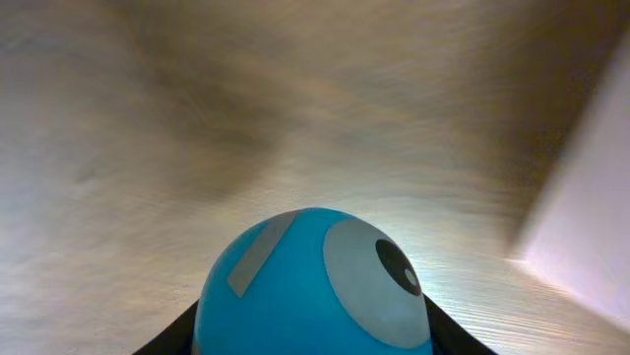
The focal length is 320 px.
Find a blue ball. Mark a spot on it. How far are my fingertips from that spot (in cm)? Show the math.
Where the fingertips would meet: at (313, 291), depth ≈ 9.5 cm
Blue ball: at (311, 292), depth ≈ 5.7 cm
Forward = object depth - fingertip depth = 5.7 - 9.5 = -3.8 cm
Right of the fingertips ≈ 0.0 cm
Down from the fingertips ≈ -1.4 cm
Distance = sqrt(forward^2 + right^2 + down^2) = sqrt((-3.8)^2 + 0.0^2 + (-1.4)^2) = 4.0 cm
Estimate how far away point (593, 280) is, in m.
0.169
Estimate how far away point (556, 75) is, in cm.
15.6
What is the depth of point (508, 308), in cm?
19.1
